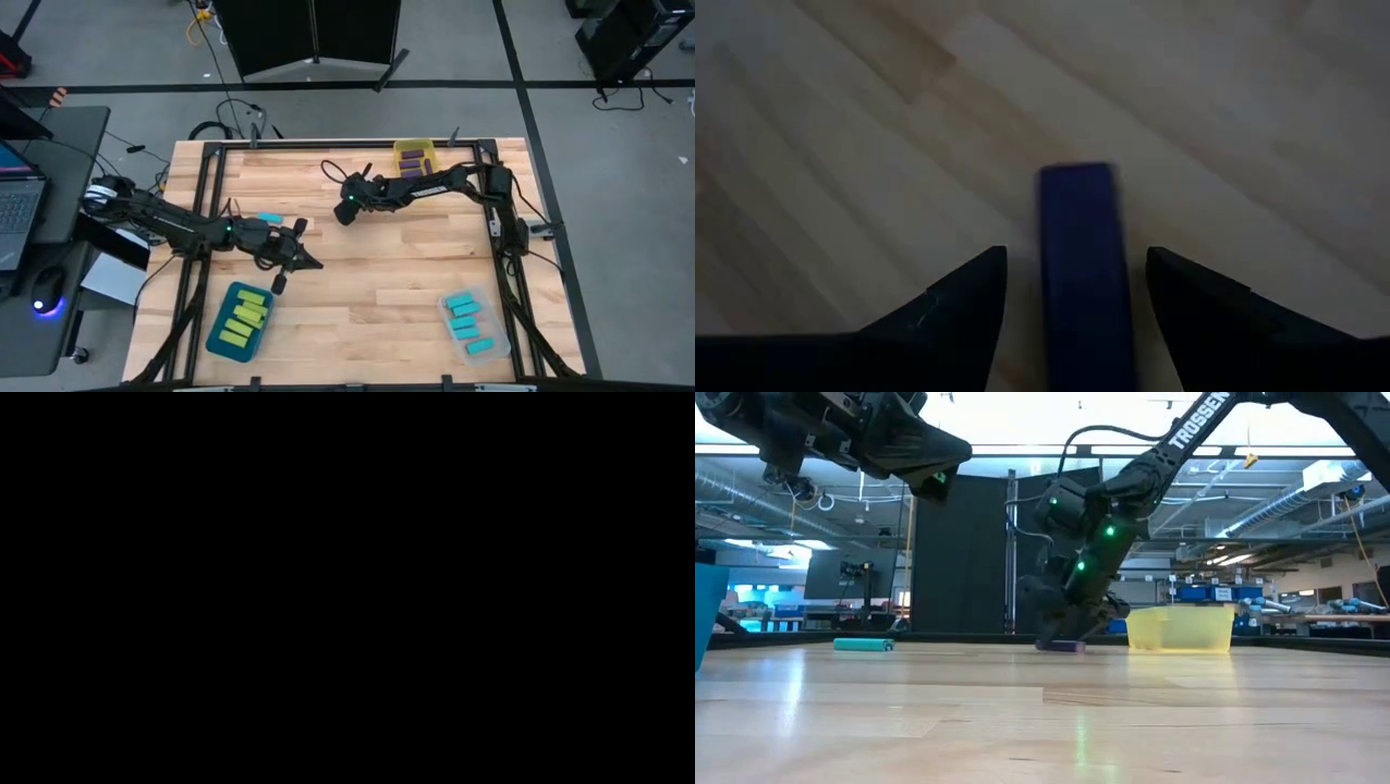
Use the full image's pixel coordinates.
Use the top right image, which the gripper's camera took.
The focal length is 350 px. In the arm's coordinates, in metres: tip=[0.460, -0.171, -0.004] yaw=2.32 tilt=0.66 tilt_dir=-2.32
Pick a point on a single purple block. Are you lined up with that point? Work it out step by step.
Single purple block: at (1083, 261)
Where the gripper would land if lowered straight down: (1080, 258)
Offset right in the image: about 0.001 m
Offset up in the image: about -0.002 m
Image right, in the arm's axes = (cos(yaw), sin(yaw)) = (cos(2.32), sin(2.32)) = (-0.681, 0.732)
Image up, in the arm's axes = (-sin(yaw), cos(yaw)) = (-0.732, -0.681)
Move = offset right * image right + offset up * image up = 0.001 * (-0.681, 0.732) + (-0.002) * (-0.732, -0.681) = (0.001, 0.002) m
Goal = tip + move = (0.460, -0.171) + (0.001, 0.002) = (0.461, -0.169) m
Distance to move = sqrt(0.001^2 + 0.002^2) = 0.002 m
Lined up (within 0.02 m)? 0.002 < 0.02, so yes
